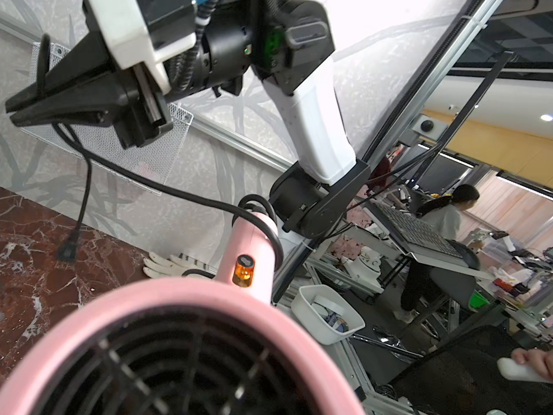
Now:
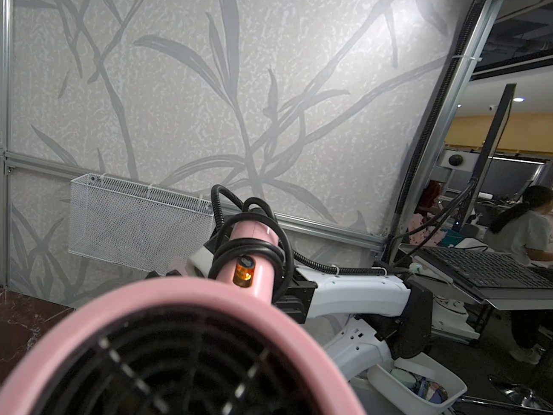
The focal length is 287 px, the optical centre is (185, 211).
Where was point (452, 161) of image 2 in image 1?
[423, 126]
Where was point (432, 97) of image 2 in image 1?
[428, 56]
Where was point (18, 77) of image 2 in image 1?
out of view
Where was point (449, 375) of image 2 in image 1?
[354, 314]
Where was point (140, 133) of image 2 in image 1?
hidden
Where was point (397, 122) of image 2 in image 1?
[389, 74]
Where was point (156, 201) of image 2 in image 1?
hidden
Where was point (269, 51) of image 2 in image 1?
out of view
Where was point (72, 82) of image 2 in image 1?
out of view
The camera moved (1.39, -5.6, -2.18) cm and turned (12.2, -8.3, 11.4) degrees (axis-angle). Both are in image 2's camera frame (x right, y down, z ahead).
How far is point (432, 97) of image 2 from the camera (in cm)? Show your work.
Same point in image 1: (428, 56)
Lens distortion: small, but non-square pixels can throw off triangulation
Depth by eye: about 62.1 cm
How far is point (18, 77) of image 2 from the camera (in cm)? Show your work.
Same point in image 1: out of view, so can't triangulate
Depth by eye: about 74.5 cm
